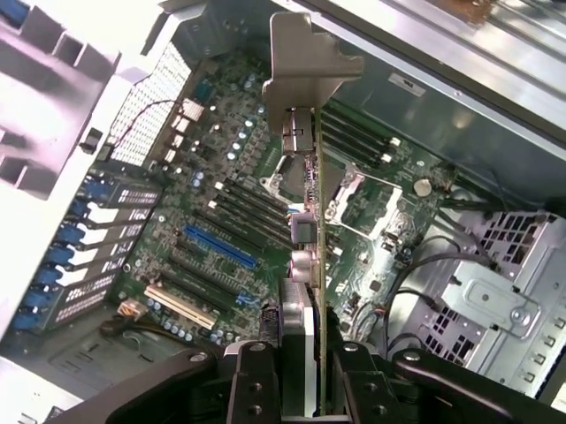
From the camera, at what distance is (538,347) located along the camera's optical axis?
315 mm

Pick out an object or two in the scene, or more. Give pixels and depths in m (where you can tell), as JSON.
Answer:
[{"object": "gpu", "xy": [309, 221]}, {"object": "motherboard", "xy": [222, 177], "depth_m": 0.396}]

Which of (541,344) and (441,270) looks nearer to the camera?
(541,344)

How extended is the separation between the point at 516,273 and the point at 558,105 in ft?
0.740

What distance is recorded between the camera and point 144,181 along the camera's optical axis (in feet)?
1.162

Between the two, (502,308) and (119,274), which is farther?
(119,274)

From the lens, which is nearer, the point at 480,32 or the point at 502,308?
the point at 502,308

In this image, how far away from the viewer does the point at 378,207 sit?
15.52 inches

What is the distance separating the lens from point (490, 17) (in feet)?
1.342

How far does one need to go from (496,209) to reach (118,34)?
490 millimetres

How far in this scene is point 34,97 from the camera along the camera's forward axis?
41.2cm

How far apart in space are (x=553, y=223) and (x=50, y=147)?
0.542 metres

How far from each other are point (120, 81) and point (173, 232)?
0.191m

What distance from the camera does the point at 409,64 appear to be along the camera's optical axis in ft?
0.799

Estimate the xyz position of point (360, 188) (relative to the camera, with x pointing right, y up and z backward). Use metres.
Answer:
(0.088, 0.031, -0.392)

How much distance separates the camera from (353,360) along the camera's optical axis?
99 millimetres

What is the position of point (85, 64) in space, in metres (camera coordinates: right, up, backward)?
(-0.218, 0.169, -0.381)

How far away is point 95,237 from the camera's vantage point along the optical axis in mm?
303
